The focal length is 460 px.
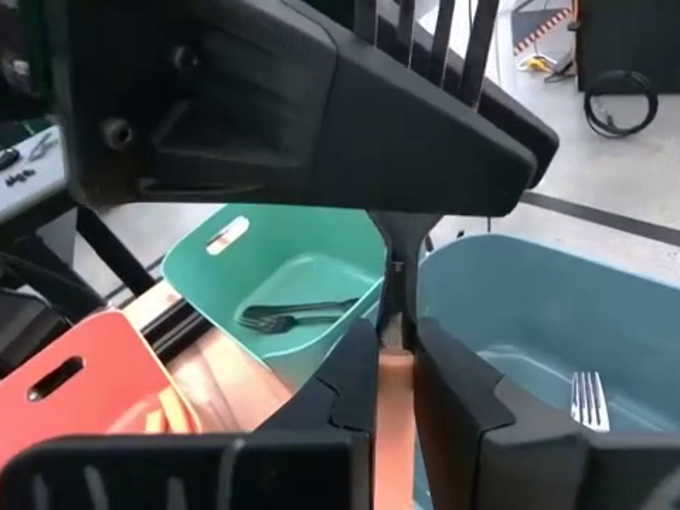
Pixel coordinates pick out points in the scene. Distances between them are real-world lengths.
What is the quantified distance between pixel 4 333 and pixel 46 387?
2.60 inches

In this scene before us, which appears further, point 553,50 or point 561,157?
point 553,50

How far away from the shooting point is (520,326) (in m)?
0.373

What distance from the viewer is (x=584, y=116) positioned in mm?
2092

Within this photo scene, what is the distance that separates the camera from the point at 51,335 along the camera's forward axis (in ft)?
1.636

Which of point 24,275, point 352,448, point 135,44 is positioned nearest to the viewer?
point 352,448

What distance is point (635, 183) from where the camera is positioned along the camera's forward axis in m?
1.663

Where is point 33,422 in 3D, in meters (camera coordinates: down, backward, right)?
(0.166, -0.458, -0.302)

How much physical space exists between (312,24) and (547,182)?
1994 mm

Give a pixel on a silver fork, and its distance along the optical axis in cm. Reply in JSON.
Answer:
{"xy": [588, 401], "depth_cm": 33.0}

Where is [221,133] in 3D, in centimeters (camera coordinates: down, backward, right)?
(-2.4, -9.0, -2.3)

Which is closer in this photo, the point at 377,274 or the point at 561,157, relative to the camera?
the point at 377,274

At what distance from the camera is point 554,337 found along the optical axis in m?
0.352

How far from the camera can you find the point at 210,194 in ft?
0.310

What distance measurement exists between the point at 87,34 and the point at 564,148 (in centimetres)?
220.8

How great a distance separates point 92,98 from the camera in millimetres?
80

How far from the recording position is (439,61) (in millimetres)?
90

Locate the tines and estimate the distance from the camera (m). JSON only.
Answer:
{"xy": [444, 43], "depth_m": 0.089}

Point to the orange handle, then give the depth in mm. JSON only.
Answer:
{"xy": [394, 371], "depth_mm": 91}

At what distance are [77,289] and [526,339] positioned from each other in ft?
2.835
